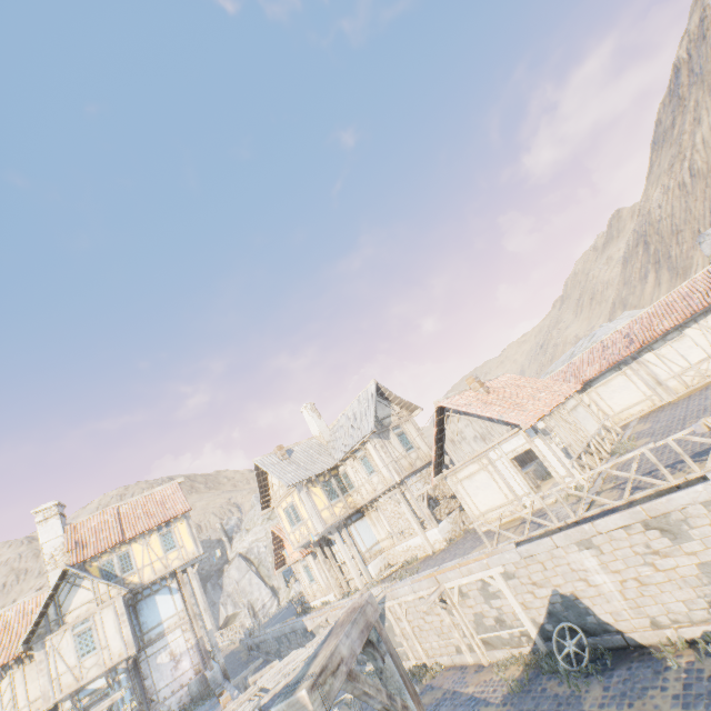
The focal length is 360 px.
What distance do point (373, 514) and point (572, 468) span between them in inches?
506

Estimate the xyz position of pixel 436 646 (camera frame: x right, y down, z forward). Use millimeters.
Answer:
(3515, 12679, 15516)

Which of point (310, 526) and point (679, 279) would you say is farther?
point (679, 279)

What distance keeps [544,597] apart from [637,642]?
7.98 feet

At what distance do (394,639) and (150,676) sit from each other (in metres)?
14.6

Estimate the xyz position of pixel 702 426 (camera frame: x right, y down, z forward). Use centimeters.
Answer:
(837, 170, 857)

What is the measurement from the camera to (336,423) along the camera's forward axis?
86.0 feet

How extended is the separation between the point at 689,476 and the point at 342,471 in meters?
17.8

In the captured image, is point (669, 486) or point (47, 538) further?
point (47, 538)

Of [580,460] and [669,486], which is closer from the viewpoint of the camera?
[669,486]

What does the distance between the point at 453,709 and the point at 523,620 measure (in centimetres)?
389

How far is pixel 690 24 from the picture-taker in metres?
63.1

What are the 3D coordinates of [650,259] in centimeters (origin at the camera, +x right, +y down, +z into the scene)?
(4913, -1601, 5922)

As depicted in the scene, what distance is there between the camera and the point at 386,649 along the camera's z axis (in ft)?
10.3

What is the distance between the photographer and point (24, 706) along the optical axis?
1828cm

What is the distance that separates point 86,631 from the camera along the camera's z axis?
64.3 ft

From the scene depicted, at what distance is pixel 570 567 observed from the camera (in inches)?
436

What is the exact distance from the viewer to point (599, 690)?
9.48 meters

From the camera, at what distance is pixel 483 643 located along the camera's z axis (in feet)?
45.1

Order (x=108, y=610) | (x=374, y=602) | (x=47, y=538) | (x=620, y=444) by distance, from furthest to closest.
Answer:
(x=47, y=538), (x=108, y=610), (x=620, y=444), (x=374, y=602)

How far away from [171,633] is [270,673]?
1057 centimetres

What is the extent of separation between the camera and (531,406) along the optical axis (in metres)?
16.2

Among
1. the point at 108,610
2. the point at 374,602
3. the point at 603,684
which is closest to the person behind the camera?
the point at 374,602
